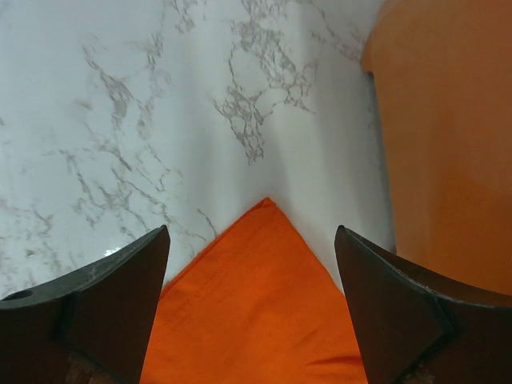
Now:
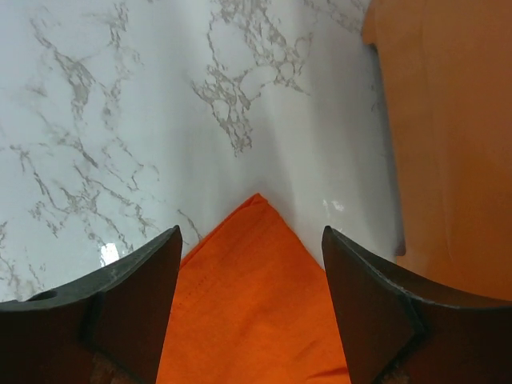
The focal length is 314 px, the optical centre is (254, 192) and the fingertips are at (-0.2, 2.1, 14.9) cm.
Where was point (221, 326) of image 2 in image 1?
[232, 313]
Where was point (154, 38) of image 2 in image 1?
[184, 63]
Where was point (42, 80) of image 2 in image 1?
[89, 96]
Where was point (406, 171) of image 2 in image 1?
[395, 181]
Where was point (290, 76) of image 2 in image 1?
[298, 97]
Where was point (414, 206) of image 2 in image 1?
[402, 211]
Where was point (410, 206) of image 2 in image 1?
[399, 210]
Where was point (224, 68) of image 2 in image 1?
[242, 89]
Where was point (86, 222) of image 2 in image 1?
[119, 218]
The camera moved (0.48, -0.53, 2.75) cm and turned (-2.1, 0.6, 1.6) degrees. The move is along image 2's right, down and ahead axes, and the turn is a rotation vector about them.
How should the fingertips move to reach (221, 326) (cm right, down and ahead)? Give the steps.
In image 1: (232, 313)
Lens distortion: small
Without the rotation = (232, 313) rotated by (2.1, -0.6, -1.6) degrees = (232, 301)
Parallax in y = 301 − 326 = -25 px
Pixels from centre = 301 − 192 = 109 px
Depth = (focal length × move down − pixels from centre × move ahead) / parallax = (314 × (-0.53) − 109 × 2.75) / (-25) = (-166.42 − 299.75) / (-25) = -466.17 / (-25) = 18.6 cm
Right of the camera = (x − centre x) × depth / focal length = (221 − 254) × 18.6 / 314 = -2.0 cm
Down from the camera = (y − centre y) × depth / focal length = (326 − 192) × 18.6 / 314 = 7.9 cm
Offset = (right, down, depth) − fingertips = (-2.0, 7.9, 18.6) − (-0.2, 2.1, 14.9) = (-1.8, 5.8, 3.7) cm
Is that point where the fingertips would close? no
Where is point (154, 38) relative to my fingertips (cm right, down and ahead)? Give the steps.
In image 1: (184, 63)
Lens distortion: small
Without the rotation = (184, 63) rotated by (2.1, -0.6, -1.6) degrees = (176, 51)
Parallax in x = 176 − 154 = 22 px
Pixels from centre = 176 − 254 = -78 px
Depth = (focal length × move right − pixels from centre × move ahead) / parallax = (314 × 0.48 − (-78) × 2.75) / 22 = (150.72 − (-214.5)) / 22 = 365.22 / 22 = 16.6 cm
Right of the camera = (x − centre x) × depth / focal length = (154 − 254) × 16.6 / 314 = -5.3 cm
Down from the camera = (y − centre y) × depth / focal length = (38 − 192) × 16.6 / 314 = -8.1 cm
Offset = (right, down, depth) − fingertips = (-5.3, -8.1, 16.6) − (-0.2, 2.1, 14.9) = (-5.1, -10.2, 1.7) cm
Is that point where the fingertips would close? no
